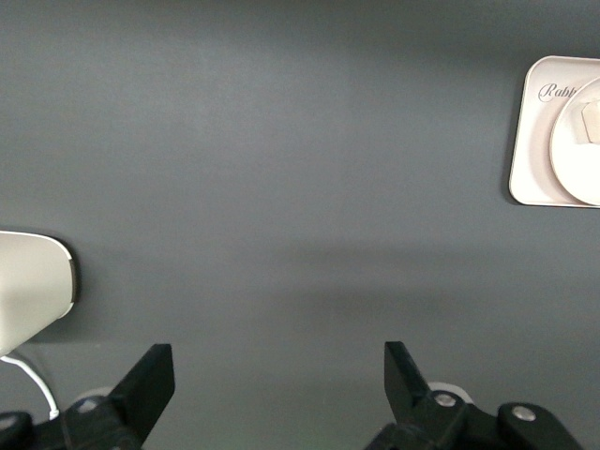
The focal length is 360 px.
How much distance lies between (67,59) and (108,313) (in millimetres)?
383

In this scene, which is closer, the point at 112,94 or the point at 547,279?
the point at 112,94

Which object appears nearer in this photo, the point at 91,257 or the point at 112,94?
the point at 112,94

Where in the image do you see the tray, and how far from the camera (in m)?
[531,141], 0.564 m

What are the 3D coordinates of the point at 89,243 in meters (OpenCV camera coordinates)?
(-0.330, 0.022, 0.558)

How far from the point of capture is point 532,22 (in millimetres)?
532

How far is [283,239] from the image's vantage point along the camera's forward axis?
57.4cm

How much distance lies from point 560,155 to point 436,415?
62.4cm

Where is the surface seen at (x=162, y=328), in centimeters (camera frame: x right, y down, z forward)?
(-22.9, 16.3, 59.1)

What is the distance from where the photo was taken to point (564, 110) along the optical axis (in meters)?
0.56

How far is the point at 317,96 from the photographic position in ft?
1.75

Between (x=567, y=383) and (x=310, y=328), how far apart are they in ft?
1.59

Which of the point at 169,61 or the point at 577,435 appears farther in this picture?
the point at 577,435

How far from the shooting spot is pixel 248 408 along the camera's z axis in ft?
2.06

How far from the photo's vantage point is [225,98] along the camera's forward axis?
0.53 m

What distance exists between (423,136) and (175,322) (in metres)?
0.49

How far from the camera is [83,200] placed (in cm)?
54.5

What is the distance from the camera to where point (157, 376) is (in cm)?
13.6
